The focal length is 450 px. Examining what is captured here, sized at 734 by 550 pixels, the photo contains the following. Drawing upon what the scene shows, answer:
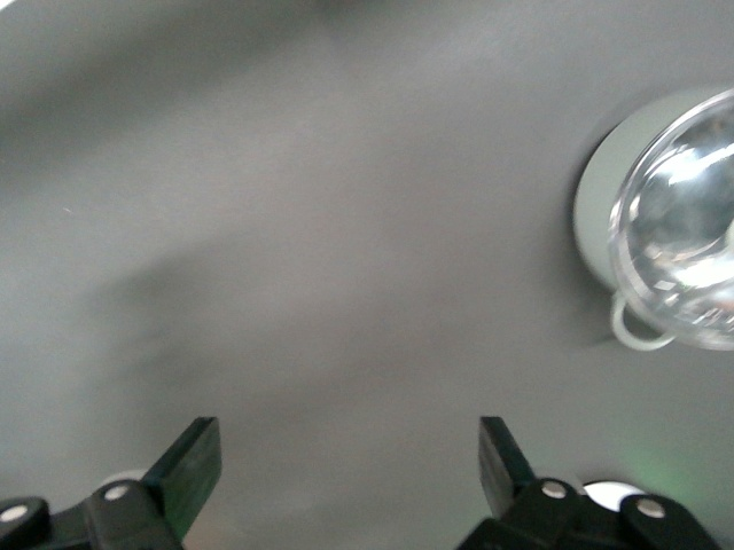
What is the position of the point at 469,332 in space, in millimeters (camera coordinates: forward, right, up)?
(613, 137, -78)

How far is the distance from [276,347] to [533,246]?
387mm

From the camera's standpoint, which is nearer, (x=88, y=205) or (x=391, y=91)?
(x=391, y=91)

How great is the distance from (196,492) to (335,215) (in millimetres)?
474

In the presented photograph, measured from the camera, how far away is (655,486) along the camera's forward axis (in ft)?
2.136

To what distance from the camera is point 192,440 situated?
13.4cm

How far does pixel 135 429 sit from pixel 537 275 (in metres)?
0.688

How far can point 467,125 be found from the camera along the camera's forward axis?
52.9cm

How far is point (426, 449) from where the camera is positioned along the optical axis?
0.683 m

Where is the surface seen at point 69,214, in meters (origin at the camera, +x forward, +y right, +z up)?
(0.634, -0.433, 0.089)

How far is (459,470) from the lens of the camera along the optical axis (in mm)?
688

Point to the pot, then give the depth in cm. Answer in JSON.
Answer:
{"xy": [598, 218], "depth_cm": 45.8}

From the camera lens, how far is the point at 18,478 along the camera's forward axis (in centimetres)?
82.1

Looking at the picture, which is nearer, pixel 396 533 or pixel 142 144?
pixel 142 144

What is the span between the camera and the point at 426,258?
58.7 centimetres

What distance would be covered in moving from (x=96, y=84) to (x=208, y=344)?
38.3 centimetres

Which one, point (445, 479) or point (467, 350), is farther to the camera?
point (445, 479)

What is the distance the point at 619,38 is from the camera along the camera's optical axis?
48.1 cm
